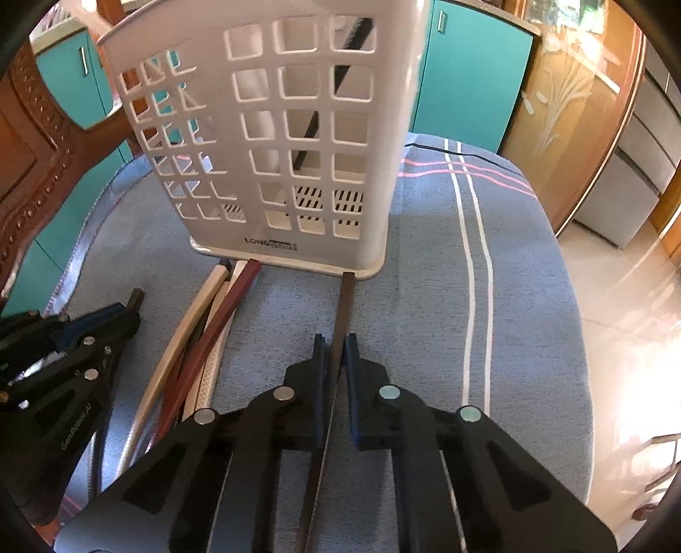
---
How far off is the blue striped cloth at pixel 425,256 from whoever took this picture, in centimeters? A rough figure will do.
16
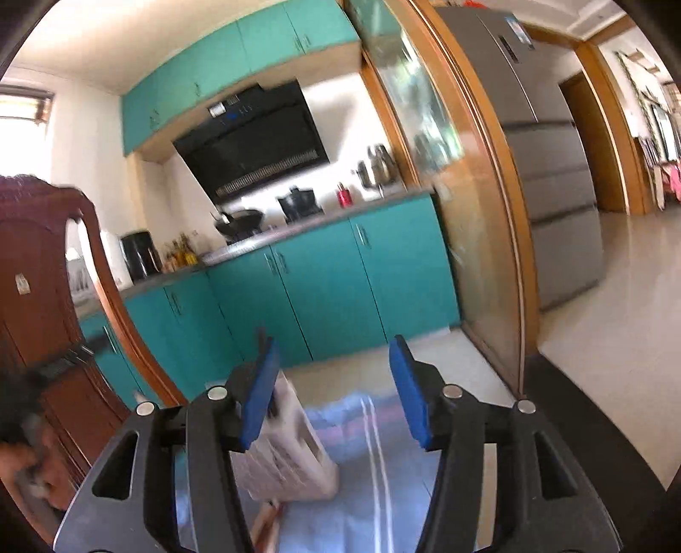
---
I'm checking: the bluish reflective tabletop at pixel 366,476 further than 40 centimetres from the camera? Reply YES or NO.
NO
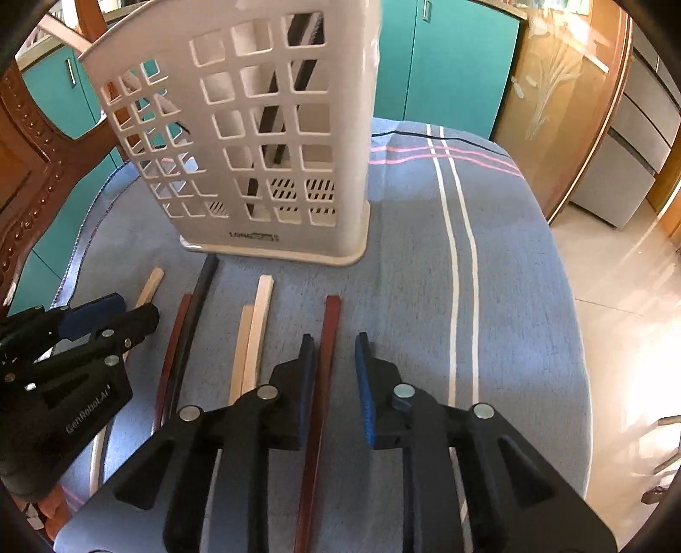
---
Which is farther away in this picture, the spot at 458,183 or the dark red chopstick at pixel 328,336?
spot at 458,183
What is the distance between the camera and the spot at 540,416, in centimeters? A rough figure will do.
9
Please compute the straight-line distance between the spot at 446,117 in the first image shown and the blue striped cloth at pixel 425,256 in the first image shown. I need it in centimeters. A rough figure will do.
113
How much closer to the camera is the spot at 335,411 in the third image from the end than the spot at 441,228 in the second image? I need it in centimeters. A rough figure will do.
118
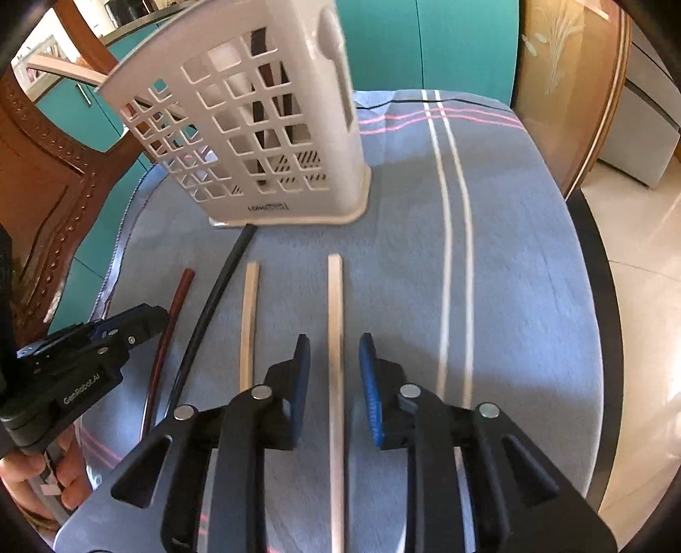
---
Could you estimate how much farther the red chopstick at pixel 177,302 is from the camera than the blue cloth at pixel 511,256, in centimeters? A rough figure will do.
4
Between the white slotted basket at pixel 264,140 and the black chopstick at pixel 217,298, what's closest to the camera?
white slotted basket
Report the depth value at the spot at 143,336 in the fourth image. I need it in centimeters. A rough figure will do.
13
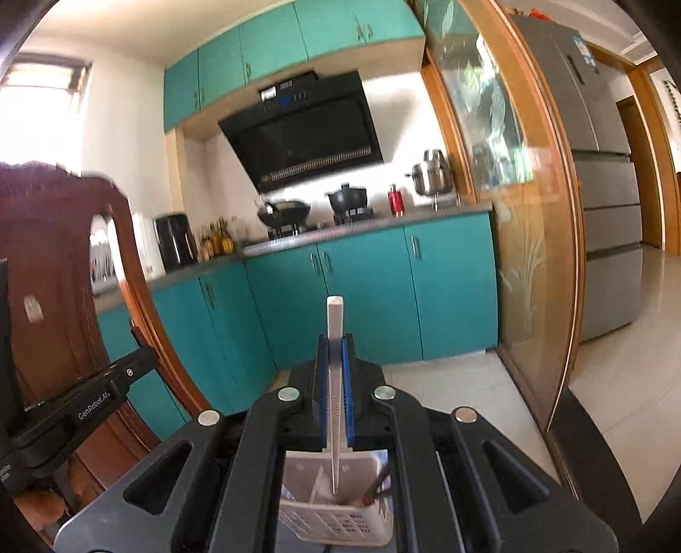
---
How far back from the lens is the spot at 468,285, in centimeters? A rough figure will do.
116
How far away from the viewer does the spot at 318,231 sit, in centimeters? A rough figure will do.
125
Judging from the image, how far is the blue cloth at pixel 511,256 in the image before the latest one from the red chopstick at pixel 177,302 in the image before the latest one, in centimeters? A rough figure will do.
23
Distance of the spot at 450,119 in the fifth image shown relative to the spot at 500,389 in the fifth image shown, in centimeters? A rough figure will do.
151
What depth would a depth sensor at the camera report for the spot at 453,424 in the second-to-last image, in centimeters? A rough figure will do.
6
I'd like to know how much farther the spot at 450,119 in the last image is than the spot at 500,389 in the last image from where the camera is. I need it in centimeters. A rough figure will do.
34
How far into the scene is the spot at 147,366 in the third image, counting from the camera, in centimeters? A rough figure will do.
12
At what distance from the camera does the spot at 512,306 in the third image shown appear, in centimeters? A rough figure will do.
13
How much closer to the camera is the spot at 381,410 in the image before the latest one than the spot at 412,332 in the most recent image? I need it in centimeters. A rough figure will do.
120
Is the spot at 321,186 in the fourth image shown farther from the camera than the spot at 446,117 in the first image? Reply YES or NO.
NO
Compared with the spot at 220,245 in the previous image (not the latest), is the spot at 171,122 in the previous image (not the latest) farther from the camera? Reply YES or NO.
NO
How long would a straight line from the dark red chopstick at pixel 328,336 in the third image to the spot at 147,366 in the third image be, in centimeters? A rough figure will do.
11
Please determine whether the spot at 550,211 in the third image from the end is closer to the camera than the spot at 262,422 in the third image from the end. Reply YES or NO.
NO
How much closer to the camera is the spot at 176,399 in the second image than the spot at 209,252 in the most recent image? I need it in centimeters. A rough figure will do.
124
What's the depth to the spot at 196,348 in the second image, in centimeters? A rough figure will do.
109
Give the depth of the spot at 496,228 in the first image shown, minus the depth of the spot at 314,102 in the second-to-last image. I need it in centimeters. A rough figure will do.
7
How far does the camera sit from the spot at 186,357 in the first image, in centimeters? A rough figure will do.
12
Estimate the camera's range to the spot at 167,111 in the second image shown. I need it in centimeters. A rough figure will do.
122
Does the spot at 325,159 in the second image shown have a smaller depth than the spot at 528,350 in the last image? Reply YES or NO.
NO
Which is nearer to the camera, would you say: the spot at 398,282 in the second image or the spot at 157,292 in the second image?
spot at 157,292 in the second image
